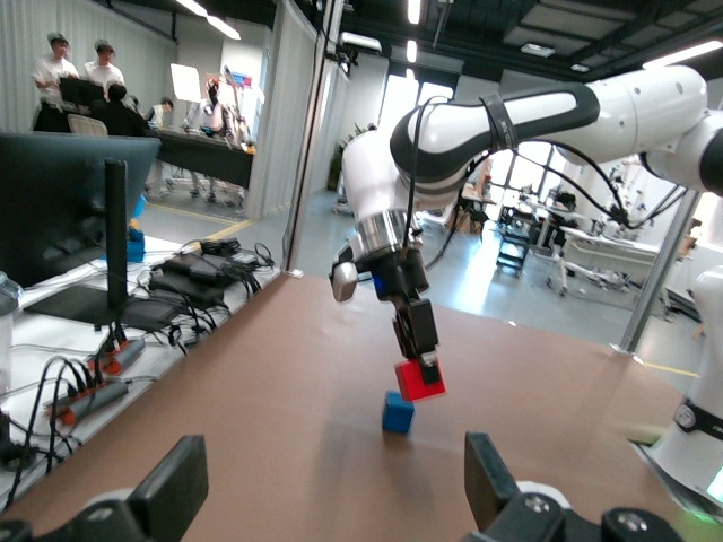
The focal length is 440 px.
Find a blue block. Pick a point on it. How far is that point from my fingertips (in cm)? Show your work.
Where the fingertips would meet: at (337, 441), depth ≈ 16.4 cm
Blue block: at (397, 412), depth ≈ 77.0 cm
Forward = object depth - fingertip depth = 77.0 - 16.4 = 60.6 cm
Right of the fingertips ≈ 6.6 cm
Down from the fingertips ≈ 17.8 cm
Distance = √(forward² + right² + down²) = √(60.6² + 6.6² + 17.8²) = 63.5 cm
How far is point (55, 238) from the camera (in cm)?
87.8
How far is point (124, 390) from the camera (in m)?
0.711
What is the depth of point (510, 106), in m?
0.532
